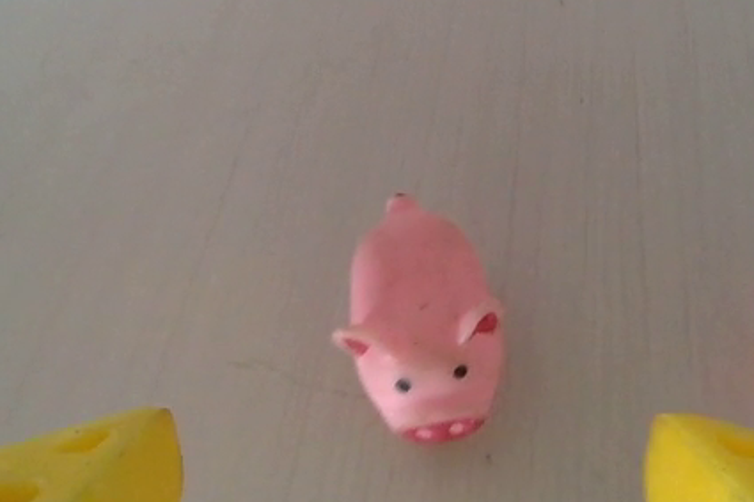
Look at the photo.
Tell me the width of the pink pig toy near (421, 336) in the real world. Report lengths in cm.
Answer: About 3.1 centimeters.
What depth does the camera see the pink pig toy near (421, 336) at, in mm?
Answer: About 133 millimeters.
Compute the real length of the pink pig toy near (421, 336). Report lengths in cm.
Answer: About 4.6 centimeters.
